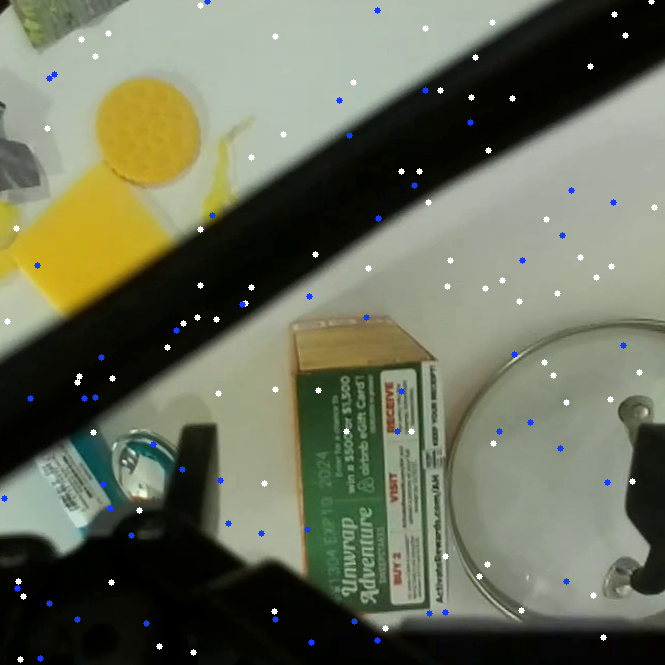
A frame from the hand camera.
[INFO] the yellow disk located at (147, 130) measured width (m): 0.048
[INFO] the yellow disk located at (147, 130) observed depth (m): 0.354
